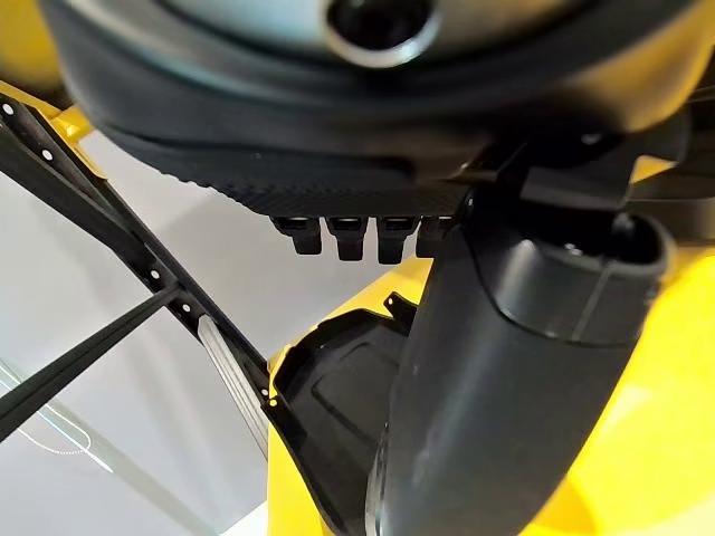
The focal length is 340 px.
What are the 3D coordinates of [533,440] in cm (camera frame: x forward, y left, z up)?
(6.5, -3.1, -3.0)

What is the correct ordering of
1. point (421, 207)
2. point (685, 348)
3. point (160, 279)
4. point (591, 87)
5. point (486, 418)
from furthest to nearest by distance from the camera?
point (160, 279) > point (685, 348) > point (421, 207) > point (486, 418) > point (591, 87)

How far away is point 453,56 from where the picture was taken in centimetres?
4.2

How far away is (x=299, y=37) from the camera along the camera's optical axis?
0.041m

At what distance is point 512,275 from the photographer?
0.054m

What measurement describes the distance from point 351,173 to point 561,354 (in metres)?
0.048

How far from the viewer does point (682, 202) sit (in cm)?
17.9

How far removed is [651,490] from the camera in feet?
0.495

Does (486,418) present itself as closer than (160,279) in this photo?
Yes

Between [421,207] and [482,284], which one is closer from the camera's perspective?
[482,284]

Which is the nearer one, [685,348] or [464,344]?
[464,344]

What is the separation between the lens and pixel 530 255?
0.169 ft

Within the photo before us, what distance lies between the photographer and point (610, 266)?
1.97 inches

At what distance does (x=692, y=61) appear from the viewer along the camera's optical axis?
0.142ft

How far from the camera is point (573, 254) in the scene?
0.050 meters

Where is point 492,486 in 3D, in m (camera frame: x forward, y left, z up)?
(0.072, -0.025, -0.043)

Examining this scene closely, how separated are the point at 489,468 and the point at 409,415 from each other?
0.063 feet

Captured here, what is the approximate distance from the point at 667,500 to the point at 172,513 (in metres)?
1.075

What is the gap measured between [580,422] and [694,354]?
17.3 cm

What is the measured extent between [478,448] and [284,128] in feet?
0.223

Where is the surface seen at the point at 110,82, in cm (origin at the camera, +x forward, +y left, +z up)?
(4.8, 3.7, 2.8)

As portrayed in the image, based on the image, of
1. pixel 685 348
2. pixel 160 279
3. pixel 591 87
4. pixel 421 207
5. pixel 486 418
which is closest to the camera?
pixel 591 87
